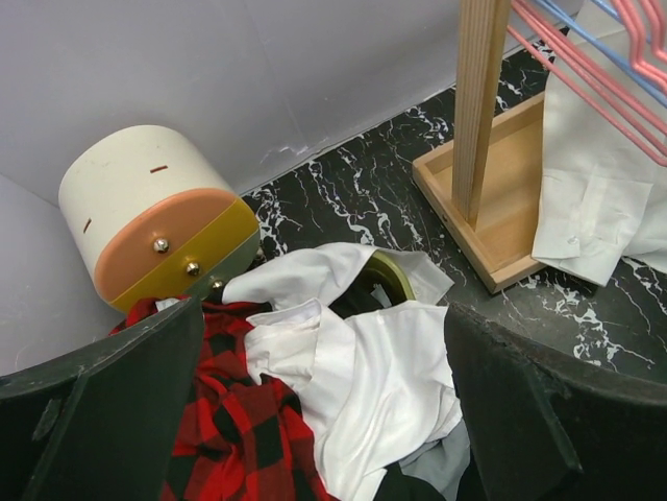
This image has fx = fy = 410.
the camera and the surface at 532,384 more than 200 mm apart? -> No.
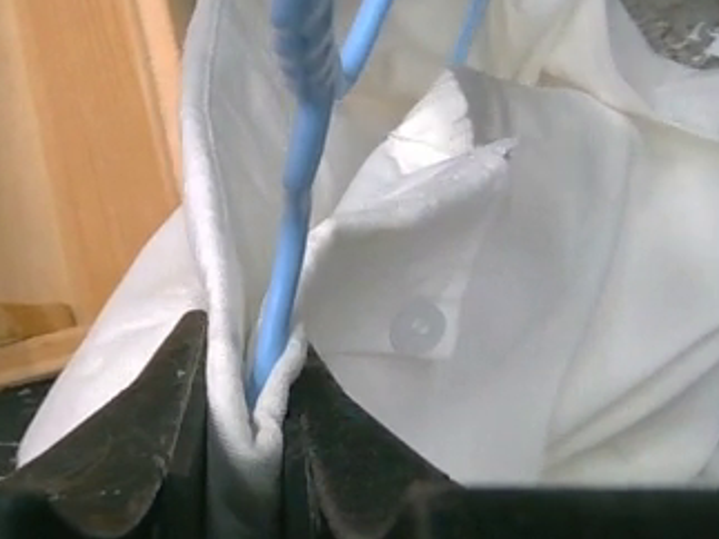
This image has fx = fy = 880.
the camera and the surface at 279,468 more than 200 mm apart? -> No.
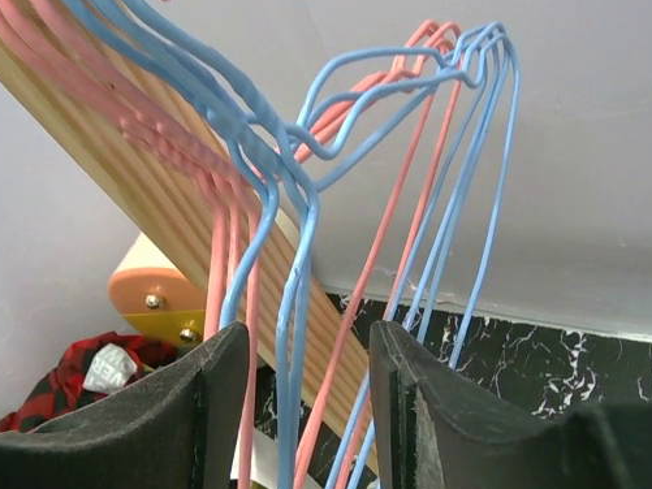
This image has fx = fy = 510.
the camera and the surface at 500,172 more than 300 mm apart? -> Yes.
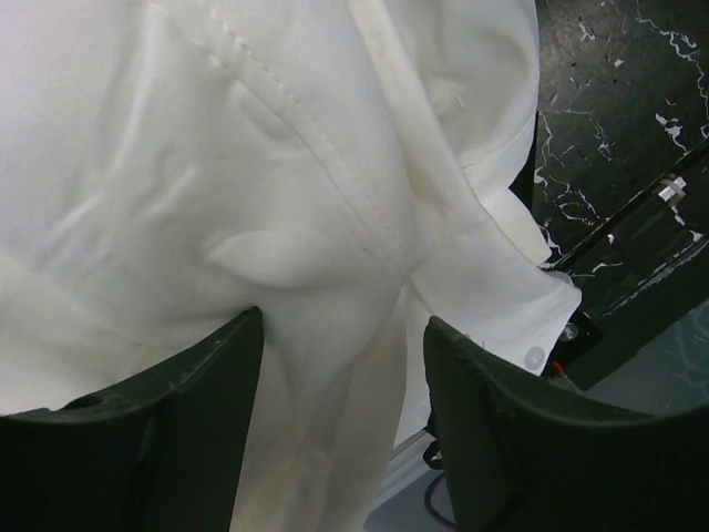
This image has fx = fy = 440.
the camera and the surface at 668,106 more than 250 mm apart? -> Yes.
